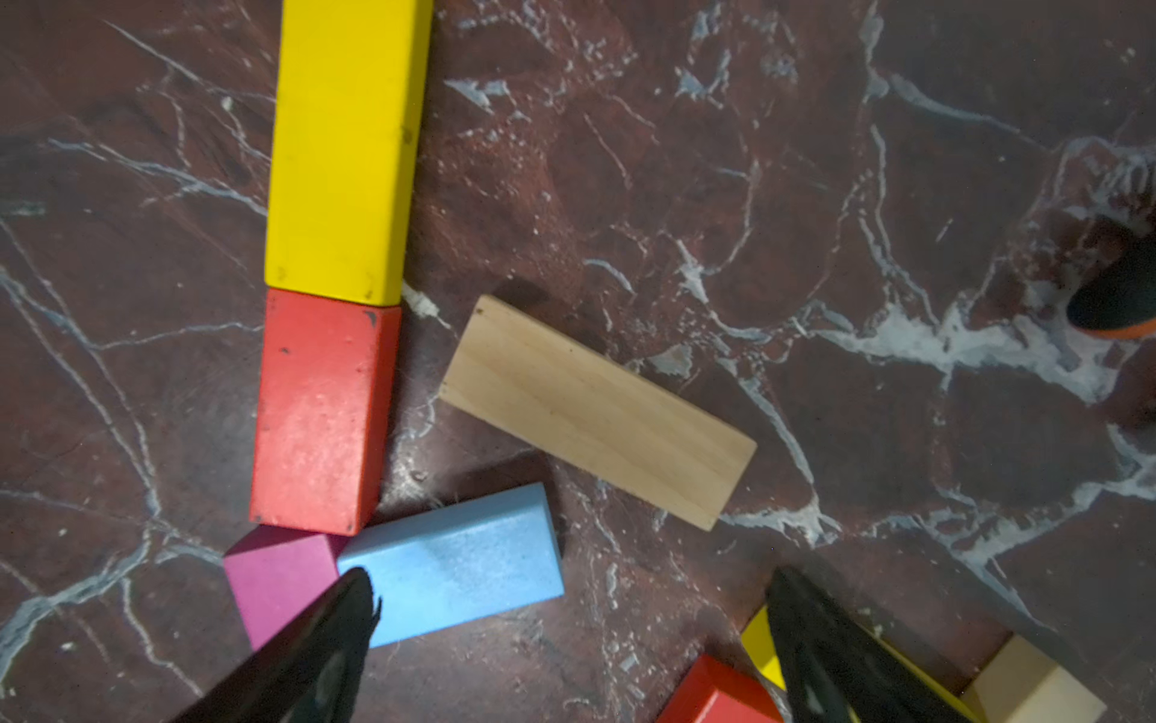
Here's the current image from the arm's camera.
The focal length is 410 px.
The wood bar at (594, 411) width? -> ~3.0 cm
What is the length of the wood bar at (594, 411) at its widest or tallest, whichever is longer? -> ~8.9 cm
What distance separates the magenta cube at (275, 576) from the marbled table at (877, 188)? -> ~20.8 cm
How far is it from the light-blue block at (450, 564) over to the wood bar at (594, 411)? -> ~5.9 cm
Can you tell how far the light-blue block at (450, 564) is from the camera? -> ~11.8 cm
